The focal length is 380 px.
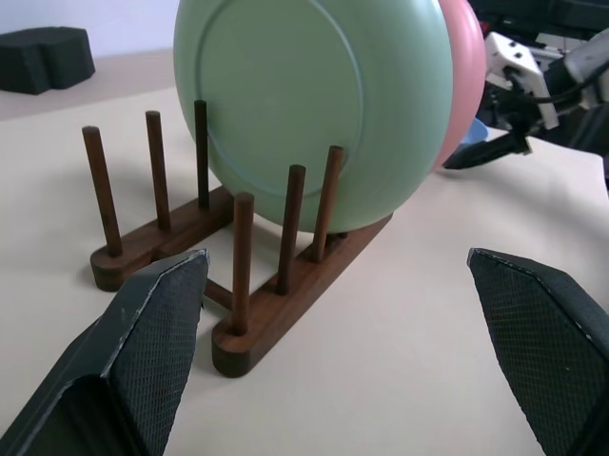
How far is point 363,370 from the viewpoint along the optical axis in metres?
0.195

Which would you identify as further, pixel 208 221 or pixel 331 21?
pixel 208 221

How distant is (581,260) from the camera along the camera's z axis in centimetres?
30.9

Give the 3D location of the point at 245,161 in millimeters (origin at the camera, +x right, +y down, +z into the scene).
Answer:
(-43, -48, 263)

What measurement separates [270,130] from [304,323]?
0.121 metres

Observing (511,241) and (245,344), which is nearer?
(245,344)

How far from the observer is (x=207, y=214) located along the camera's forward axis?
0.281 metres

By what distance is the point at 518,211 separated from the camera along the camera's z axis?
0.367 meters

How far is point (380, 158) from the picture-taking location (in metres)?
0.211

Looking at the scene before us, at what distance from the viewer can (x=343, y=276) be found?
0.833 feet

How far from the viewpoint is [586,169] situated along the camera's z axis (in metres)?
0.491

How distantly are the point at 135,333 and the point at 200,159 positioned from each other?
22.3cm

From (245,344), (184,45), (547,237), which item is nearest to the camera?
(245,344)

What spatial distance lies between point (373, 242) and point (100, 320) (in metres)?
0.243

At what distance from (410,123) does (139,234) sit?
0.183 metres

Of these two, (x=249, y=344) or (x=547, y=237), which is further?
(x=547, y=237)

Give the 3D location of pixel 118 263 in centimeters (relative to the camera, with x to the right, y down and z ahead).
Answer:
(-11.1, 2.0, 22.2)

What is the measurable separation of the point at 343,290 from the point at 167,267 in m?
0.174

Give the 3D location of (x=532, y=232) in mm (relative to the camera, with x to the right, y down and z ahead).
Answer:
(203, 3, 338)

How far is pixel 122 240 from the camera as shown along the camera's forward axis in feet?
0.791

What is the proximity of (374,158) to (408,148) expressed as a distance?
0.019m

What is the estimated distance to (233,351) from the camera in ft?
0.583

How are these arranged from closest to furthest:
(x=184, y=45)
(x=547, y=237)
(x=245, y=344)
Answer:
(x=245, y=344), (x=184, y=45), (x=547, y=237)
